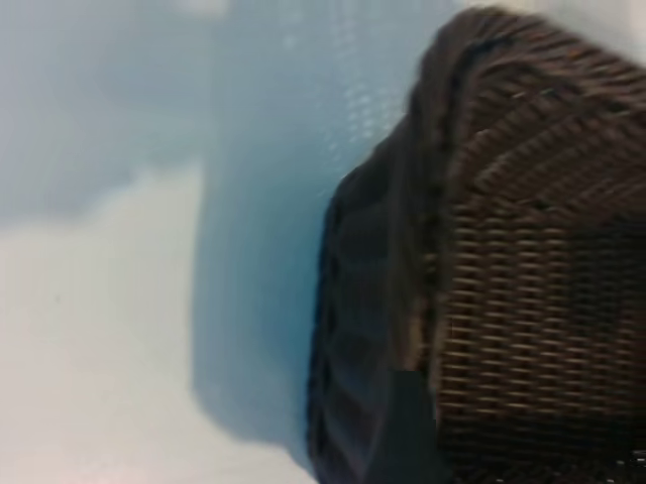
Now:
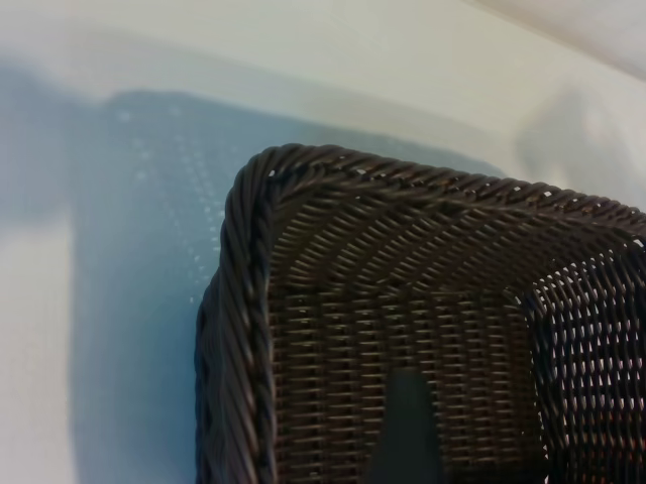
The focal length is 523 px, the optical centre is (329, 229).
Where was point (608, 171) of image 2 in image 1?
out of view
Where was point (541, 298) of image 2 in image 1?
out of view
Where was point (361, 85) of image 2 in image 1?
out of view
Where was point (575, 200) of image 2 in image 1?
out of view
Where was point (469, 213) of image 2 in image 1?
out of view
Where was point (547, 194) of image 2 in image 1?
out of view
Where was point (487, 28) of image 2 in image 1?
out of view
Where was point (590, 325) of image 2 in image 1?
out of view
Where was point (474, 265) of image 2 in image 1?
[633, 197]
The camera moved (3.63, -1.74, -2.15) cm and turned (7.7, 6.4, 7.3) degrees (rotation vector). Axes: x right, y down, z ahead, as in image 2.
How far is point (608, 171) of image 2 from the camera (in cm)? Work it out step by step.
In image 1: out of view, so can't triangulate
Depth by eye ≈ 49.8 cm
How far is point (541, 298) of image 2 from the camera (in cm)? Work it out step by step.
In image 1: out of view, so can't triangulate
Depth by eye ≈ 35.1 cm
